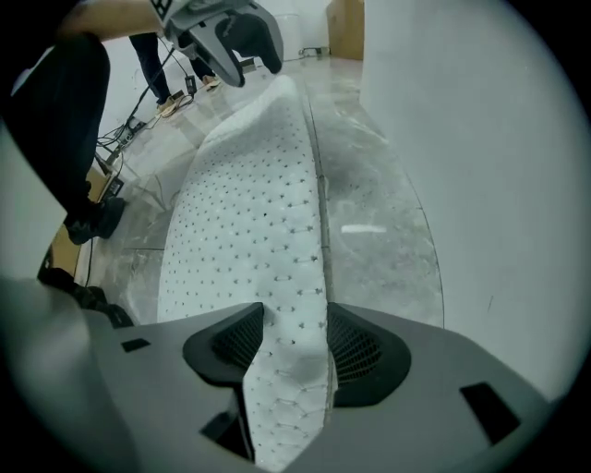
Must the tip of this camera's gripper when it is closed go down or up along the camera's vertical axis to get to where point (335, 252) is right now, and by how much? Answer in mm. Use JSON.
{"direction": "up", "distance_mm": 38}

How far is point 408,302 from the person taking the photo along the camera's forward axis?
0.097 m

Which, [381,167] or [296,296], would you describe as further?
[381,167]

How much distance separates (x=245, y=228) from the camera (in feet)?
0.457

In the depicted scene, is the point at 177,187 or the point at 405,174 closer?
the point at 405,174

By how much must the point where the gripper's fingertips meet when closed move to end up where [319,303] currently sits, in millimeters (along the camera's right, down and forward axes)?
(30, 6, 6)

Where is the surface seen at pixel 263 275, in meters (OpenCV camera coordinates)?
(-0.028, 0.037, 0.125)

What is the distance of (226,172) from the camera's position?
0.558 ft

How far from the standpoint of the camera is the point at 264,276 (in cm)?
12.5

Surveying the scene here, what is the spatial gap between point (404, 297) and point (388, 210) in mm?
89

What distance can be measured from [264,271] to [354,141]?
0.214 m

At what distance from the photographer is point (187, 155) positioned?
234 millimetres

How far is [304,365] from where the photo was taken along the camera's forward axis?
10.0cm

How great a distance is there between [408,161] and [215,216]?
24.9 centimetres

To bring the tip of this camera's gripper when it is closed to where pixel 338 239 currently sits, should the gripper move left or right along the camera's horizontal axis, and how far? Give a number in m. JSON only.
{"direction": "right", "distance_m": 0.049}

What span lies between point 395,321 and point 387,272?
0.187ft

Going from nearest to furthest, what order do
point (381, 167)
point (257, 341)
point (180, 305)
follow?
point (257, 341)
point (180, 305)
point (381, 167)

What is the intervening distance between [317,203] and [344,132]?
15.3 centimetres

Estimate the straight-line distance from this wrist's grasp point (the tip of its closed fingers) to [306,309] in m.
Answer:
0.022

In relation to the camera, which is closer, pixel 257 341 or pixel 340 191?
pixel 257 341

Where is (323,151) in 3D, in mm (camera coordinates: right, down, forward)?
(41, -118, 173)

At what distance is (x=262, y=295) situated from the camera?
0.120m

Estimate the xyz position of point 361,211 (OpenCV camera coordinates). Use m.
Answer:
(0.070, -0.026, 0.134)

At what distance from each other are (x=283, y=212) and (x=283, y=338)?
120 millimetres

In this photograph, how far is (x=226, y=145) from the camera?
0.199m

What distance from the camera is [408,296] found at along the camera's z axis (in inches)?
3.90

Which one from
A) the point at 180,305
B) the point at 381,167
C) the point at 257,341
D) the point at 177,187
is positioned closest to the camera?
the point at 257,341
